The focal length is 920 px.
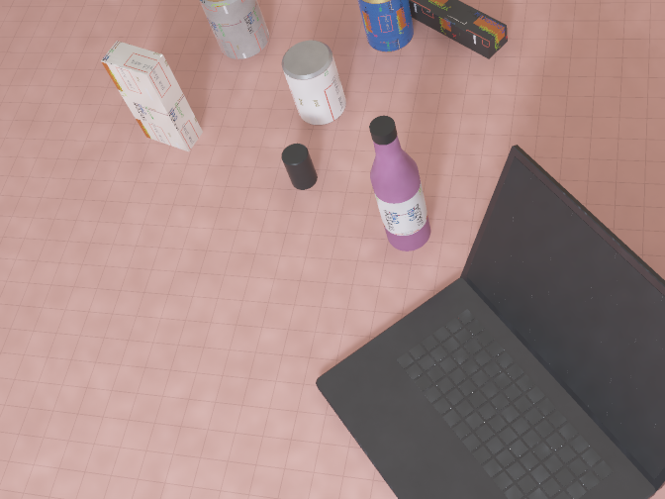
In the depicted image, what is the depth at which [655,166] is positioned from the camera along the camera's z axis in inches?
48.09

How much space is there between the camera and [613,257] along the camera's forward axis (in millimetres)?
955

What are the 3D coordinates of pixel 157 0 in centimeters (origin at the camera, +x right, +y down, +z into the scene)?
(-30.2, -43.0, 159.6)

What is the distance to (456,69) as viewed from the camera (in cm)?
137.9

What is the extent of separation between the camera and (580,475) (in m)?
1.021

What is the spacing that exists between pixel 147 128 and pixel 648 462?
854 mm

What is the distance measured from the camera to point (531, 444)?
1.050m

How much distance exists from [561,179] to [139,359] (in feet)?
2.026

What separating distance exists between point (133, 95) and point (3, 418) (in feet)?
1.579

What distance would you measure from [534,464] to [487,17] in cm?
67.9

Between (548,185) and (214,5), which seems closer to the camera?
(548,185)

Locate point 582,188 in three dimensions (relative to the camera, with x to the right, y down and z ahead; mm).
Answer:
(335, -82, 1227)

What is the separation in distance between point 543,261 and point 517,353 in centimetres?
13.2

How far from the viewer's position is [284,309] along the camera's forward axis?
1225 mm

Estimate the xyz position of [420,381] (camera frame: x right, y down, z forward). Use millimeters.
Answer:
(107, 161, 1118)

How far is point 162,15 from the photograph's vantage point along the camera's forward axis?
1574 millimetres

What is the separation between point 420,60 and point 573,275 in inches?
20.51

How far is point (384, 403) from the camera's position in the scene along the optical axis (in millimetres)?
1114

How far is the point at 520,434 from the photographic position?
41.68 inches
